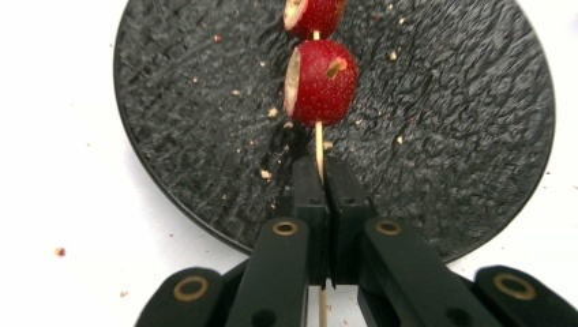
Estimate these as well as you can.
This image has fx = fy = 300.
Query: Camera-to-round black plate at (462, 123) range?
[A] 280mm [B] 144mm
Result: B
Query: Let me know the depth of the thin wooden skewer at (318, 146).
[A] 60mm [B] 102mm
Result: B
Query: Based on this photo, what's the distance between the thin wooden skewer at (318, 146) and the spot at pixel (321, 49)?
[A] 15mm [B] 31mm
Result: B
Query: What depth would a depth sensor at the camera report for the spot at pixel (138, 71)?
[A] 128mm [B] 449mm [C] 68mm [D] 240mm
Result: A
